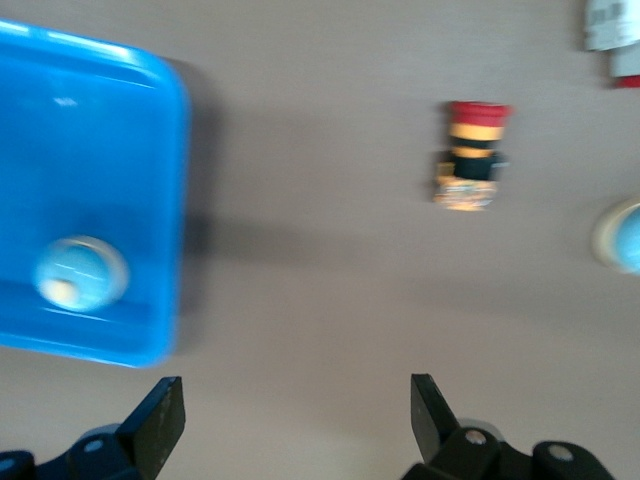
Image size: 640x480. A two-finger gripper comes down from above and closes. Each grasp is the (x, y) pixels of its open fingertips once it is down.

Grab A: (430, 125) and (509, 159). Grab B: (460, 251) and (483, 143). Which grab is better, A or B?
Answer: A

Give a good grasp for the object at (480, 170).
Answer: [[429, 150], [504, 160]]

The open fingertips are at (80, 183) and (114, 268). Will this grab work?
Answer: No

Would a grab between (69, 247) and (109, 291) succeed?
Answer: No

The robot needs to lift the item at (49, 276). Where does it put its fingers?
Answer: [[54, 232], [122, 305]]

